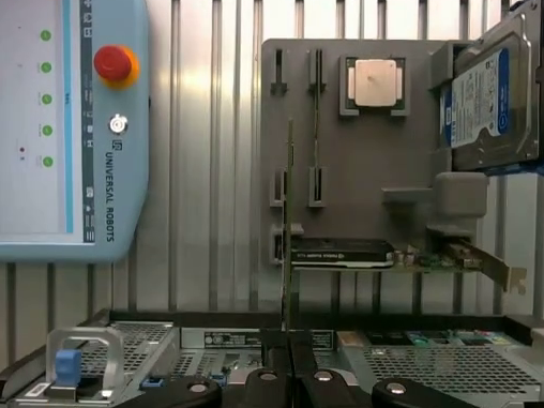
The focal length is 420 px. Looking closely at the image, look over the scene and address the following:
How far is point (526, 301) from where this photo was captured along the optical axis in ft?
1.35

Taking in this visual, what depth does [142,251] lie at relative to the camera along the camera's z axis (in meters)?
0.41

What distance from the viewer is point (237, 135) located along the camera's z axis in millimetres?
410

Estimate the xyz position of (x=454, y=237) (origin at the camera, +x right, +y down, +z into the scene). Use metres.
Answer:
(0.160, 0.029, 0.370)

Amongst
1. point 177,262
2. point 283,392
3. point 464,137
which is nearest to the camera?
point 283,392

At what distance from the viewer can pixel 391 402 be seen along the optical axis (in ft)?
0.31

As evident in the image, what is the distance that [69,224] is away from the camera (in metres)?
0.38

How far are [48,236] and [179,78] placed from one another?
0.19 meters

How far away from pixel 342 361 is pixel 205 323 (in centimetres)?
13.2

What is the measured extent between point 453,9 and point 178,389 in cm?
43.7

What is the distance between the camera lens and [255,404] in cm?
9.1

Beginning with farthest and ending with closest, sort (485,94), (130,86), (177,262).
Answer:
(177,262), (130,86), (485,94)

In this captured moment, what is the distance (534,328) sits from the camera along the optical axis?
35.6 centimetres

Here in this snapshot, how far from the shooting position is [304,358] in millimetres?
125

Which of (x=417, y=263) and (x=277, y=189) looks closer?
(x=417, y=263)

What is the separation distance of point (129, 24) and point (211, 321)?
278 mm

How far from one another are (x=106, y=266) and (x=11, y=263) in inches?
3.80

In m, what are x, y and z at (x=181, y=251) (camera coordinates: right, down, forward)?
(-0.088, 0.046, 0.409)

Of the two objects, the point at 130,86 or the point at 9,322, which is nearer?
the point at 130,86

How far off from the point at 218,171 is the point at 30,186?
0.17 meters

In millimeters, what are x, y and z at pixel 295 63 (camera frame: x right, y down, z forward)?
(22, -133, 402)

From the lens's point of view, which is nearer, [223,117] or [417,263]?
[417,263]

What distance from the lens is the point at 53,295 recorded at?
413 mm
